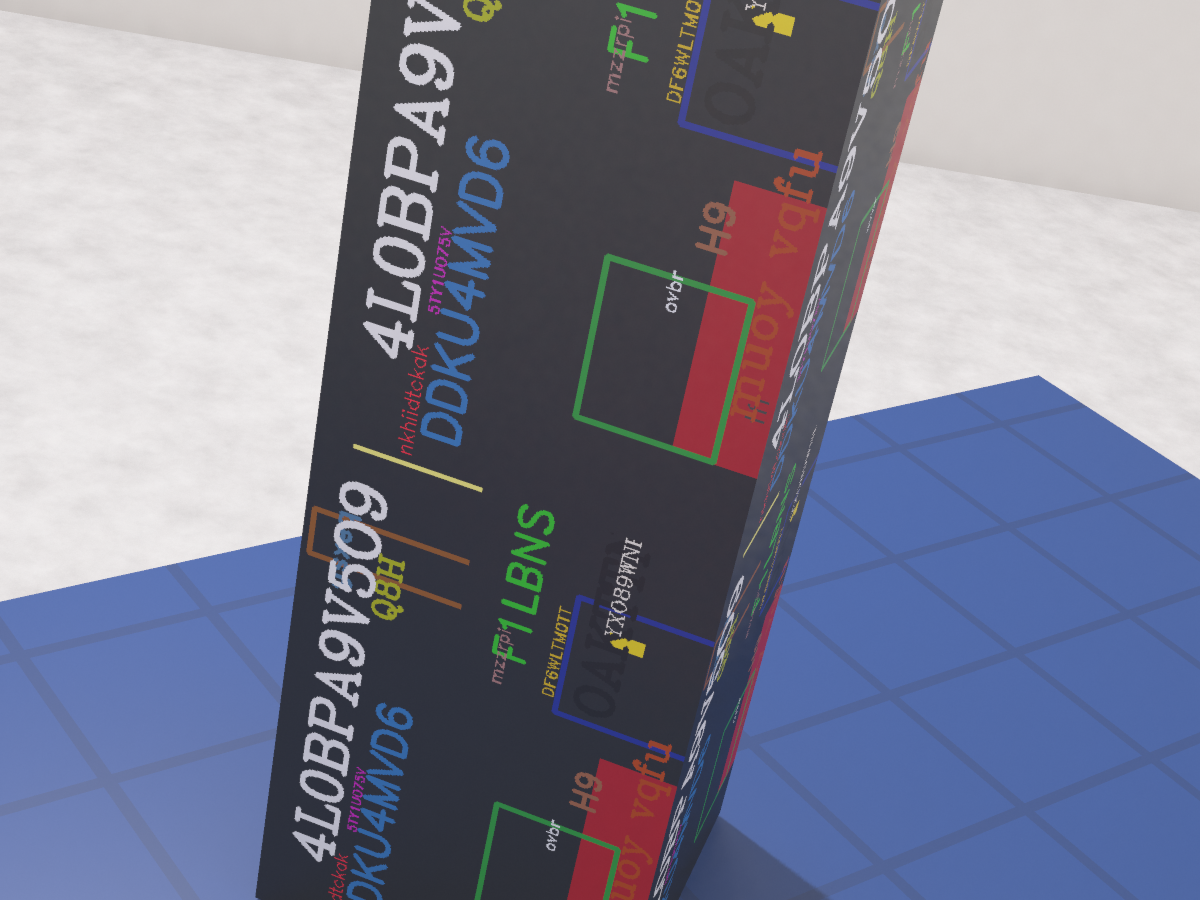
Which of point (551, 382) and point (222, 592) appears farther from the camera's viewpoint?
point (222, 592)

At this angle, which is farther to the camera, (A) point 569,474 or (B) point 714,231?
(A) point 569,474

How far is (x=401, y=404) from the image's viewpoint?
0.297m

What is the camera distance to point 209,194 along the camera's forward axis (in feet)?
8.466

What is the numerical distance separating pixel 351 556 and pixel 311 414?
6.062 feet

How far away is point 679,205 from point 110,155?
247.8cm

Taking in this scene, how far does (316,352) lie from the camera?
226.2 centimetres

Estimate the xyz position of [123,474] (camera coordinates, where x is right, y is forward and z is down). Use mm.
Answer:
(-473, 1969, 24)

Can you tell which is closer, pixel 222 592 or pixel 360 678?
pixel 360 678

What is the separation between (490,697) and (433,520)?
0.032m

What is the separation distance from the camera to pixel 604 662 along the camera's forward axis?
0.304m

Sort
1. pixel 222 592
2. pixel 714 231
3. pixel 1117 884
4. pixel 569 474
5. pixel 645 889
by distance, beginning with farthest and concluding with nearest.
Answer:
pixel 222 592 > pixel 1117 884 > pixel 645 889 > pixel 569 474 > pixel 714 231

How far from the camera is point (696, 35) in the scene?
25.7 centimetres

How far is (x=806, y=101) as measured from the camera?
25.6cm

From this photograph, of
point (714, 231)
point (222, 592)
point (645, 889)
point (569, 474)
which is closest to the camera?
point (714, 231)

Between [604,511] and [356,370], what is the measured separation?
0.043 metres

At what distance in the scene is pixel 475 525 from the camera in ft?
0.989

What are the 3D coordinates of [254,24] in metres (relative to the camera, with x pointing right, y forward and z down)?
(-0.530, 3.039, -0.652)

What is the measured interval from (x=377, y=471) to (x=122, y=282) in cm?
209.7

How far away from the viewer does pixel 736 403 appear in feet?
0.912

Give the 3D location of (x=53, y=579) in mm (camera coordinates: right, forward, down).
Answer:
(-496, 1798, 117)

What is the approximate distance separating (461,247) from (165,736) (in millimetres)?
148

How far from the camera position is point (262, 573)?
0.438 metres
